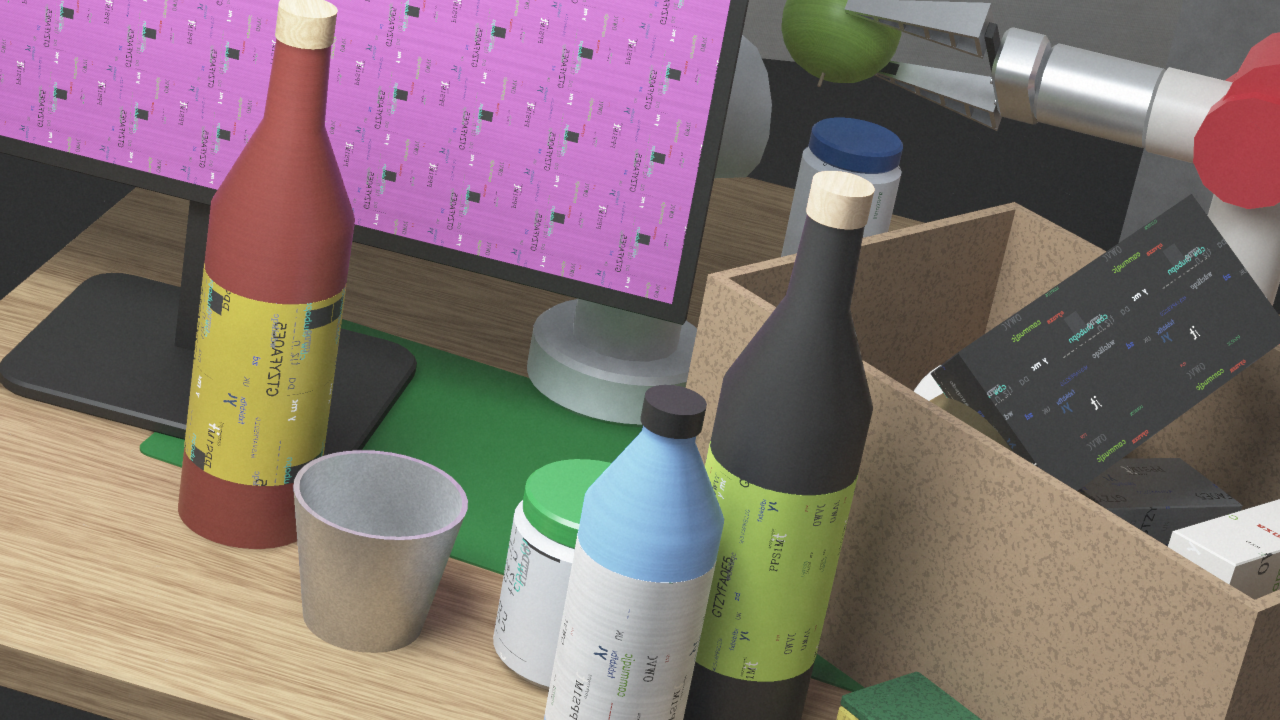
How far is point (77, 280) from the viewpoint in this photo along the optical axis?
1.793 metres

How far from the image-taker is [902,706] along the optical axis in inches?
57.06

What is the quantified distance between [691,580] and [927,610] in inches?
6.82

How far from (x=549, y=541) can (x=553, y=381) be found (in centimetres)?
31.8

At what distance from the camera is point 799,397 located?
4.485 ft

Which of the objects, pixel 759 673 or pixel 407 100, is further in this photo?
pixel 407 100

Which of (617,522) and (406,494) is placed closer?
(617,522)

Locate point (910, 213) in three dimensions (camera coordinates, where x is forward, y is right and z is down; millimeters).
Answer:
(4219, 405, -219)

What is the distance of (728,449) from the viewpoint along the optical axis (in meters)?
1.391

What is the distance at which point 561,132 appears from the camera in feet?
5.207

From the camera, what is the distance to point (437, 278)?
74.21 inches

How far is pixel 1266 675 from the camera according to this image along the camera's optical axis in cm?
135.0

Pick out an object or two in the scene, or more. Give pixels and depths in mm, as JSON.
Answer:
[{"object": "box", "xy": [1117, 348], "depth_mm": 1478}, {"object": "monitor", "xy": [422, 149], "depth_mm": 1610}]

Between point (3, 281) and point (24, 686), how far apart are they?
216.6cm

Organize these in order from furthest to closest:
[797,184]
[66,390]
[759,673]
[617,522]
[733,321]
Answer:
[797,184] > [66,390] > [733,321] > [759,673] > [617,522]

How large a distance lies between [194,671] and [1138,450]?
0.585 m

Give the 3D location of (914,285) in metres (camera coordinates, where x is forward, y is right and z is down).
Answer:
(1.670, 0.163, -0.044)

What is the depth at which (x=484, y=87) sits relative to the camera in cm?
158.6
